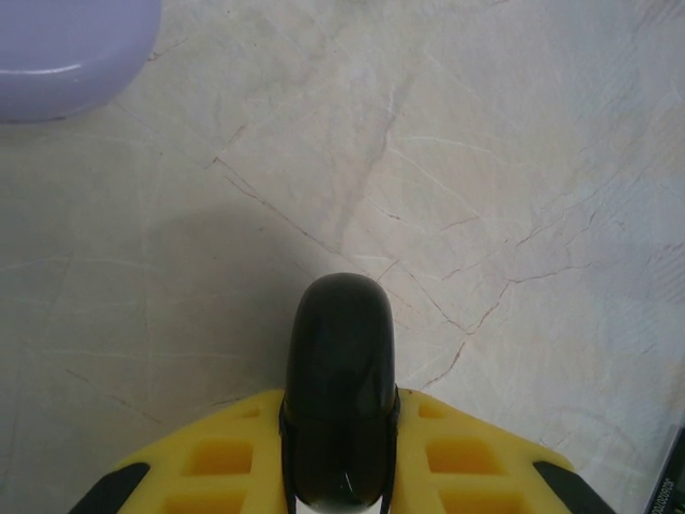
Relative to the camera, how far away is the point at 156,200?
0.087m

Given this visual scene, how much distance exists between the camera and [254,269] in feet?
0.335

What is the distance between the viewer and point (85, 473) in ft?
0.264

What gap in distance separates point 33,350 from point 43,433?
0.015 meters

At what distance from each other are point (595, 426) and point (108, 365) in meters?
0.275

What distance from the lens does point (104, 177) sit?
8.1 centimetres

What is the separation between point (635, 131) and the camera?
0.279m

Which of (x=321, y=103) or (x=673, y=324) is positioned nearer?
(x=321, y=103)

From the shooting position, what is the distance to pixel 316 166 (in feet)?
0.371

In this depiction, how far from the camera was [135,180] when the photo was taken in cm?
8.5

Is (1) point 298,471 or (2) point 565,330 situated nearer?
(1) point 298,471

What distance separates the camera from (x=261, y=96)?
4.01 inches

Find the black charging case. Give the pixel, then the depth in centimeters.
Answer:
[340, 353], 7.2 centimeters

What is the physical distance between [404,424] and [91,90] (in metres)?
0.076

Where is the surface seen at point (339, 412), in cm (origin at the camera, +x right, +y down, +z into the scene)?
(0.1, 2.5, 6.8)

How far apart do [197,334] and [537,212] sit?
0.537ft

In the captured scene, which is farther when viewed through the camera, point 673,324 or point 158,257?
point 673,324

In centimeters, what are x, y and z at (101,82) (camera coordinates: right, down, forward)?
(-3.9, -2.9, 6.8)
